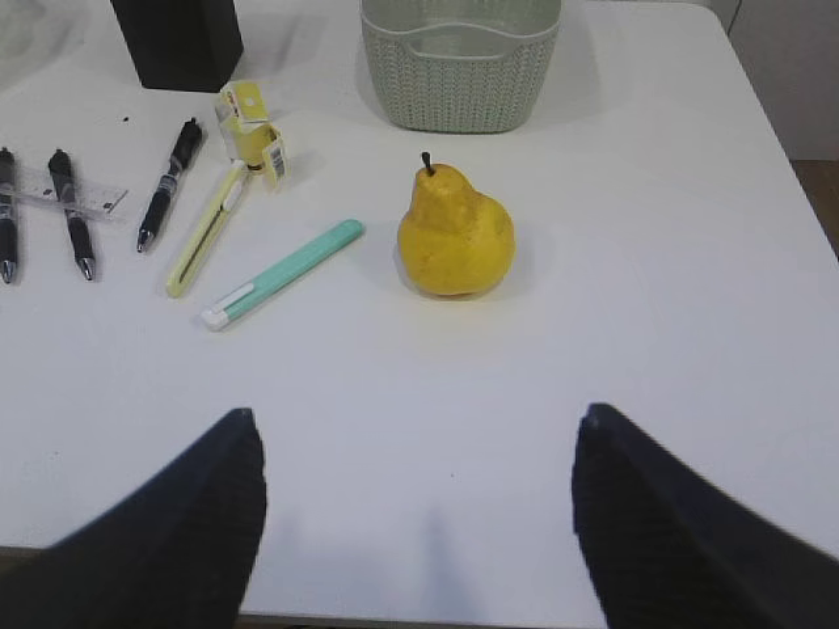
Before the grasp: does the pear at (455,229) fit within a 0.2 metres grip aperture?
Yes

Would you say the pear at (455,229) or the glossy black pen at (190,136) is farther from the camera?
The glossy black pen

Report the depth value at the basket at (459,66). Roughly is fine.
0.47 metres

